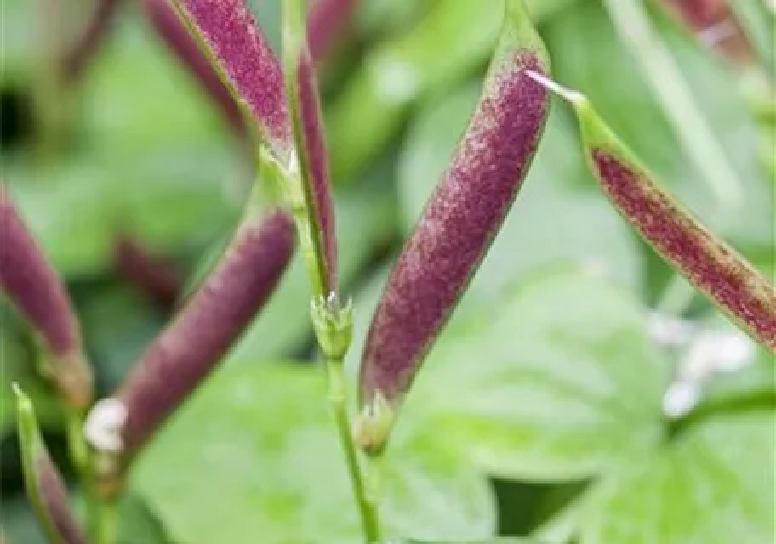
The distance between the lens and the small bud at x=332, y=325 is 27 cm.
The scene depth at the speckled pod at x=206, y=325 is 31 cm.
A straight line from the small bud at x=332, y=325 to the speckled pod at x=206, y=325 would be 4 cm long.
Comparing how far the spot at pixel x=147, y=327 and the spot at pixel x=463, y=395 are from the camera, the farther is the spot at pixel x=147, y=327.
The photo places the spot at pixel x=135, y=284 at a depth of 41 cm.
The camera sees the spot at pixel x=358, y=223 at a depth of 41 cm.
